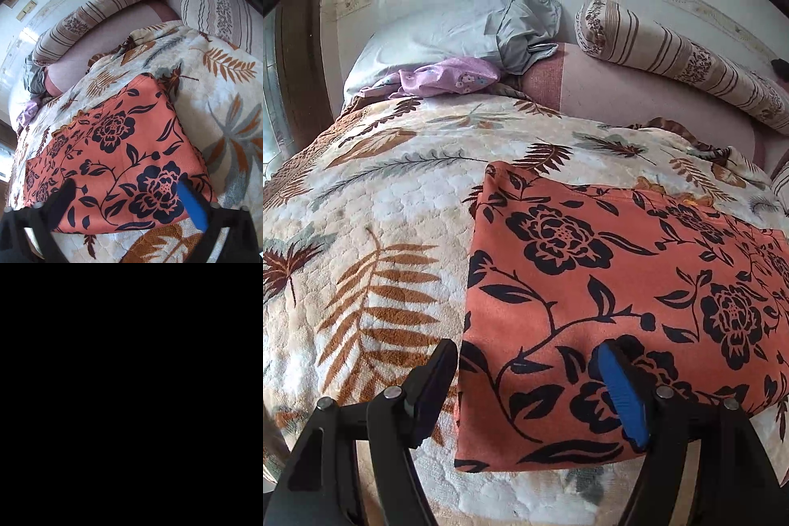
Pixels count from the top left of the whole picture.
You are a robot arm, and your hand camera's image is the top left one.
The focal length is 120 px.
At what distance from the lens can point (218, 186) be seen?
108 mm

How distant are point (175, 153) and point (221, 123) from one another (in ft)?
0.28

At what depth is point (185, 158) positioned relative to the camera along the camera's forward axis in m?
0.13

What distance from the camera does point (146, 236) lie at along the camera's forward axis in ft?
0.37

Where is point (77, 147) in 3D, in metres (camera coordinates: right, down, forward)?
(-0.101, 0.028, 0.217)

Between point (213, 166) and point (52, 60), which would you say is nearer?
point (213, 166)

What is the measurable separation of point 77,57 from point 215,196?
26.27 inches

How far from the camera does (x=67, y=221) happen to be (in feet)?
0.43

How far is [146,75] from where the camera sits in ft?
0.74

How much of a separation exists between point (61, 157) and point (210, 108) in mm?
288

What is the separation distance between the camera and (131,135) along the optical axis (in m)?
0.18

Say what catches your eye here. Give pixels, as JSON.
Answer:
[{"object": "blanket", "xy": [233, 105]}]

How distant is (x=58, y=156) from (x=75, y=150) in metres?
0.06

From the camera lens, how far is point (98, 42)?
443 millimetres

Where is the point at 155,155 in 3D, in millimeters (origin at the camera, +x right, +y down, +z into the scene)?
(29, 29, 148)

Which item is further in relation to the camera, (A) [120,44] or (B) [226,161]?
(A) [120,44]

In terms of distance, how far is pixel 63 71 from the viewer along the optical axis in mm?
516

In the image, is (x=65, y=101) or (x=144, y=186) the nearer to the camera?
(x=144, y=186)
